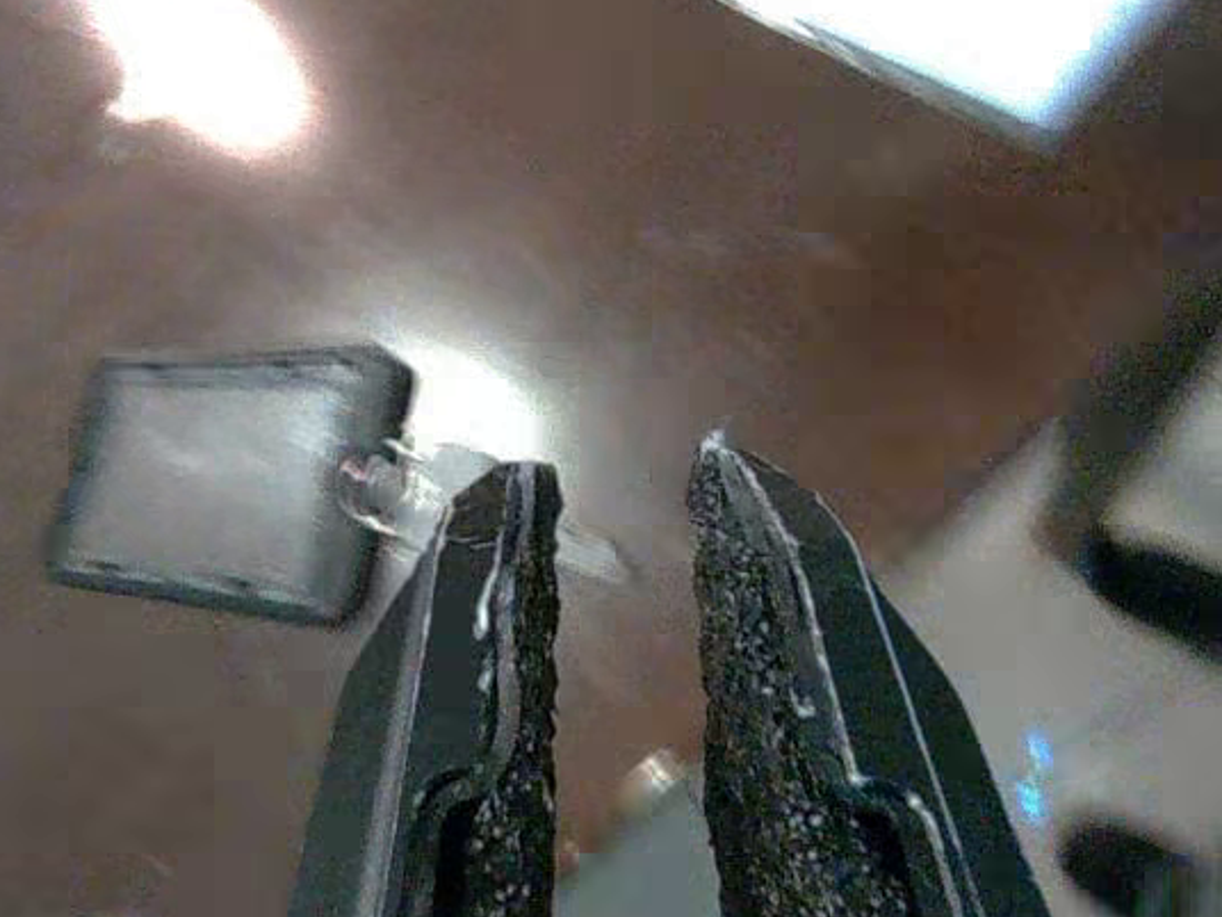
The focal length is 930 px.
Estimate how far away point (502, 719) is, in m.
0.071
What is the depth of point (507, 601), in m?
0.081
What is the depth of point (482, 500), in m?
0.097
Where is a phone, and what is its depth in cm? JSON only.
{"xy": [222, 480], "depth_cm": 24.6}
